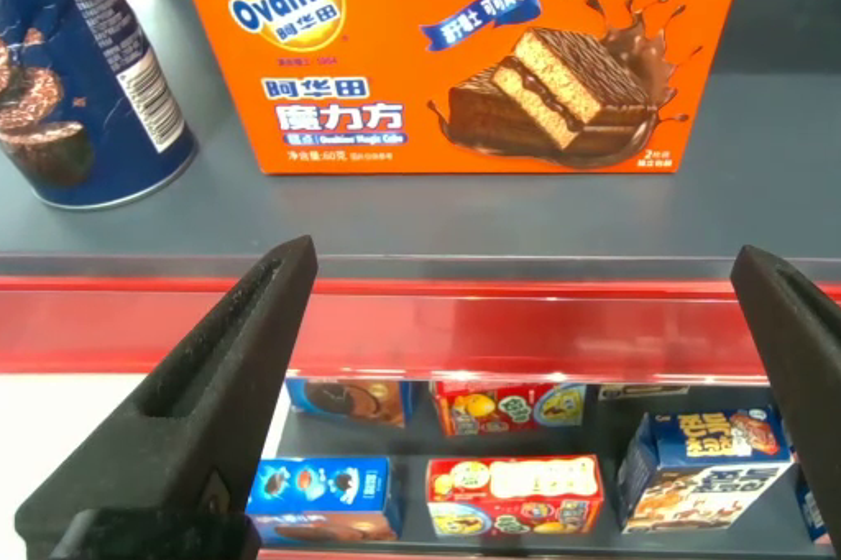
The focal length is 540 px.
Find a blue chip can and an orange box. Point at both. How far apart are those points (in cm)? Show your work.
Blue chip can: at (63, 89), depth ≈ 18.8 cm
Orange box: at (468, 79), depth ≈ 20.0 cm
Offset across the image ≈ 14.3 cm
Depth offset = 20.0 - 18.8 = 1.2 cm
Straight-line distance = sqrt(offset across the image^2 + depth offset^2) = sqrt(14.3^2 + 1.2^2) = 14.4 cm
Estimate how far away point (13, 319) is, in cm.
20.2
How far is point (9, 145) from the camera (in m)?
0.193
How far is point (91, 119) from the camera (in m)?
0.195
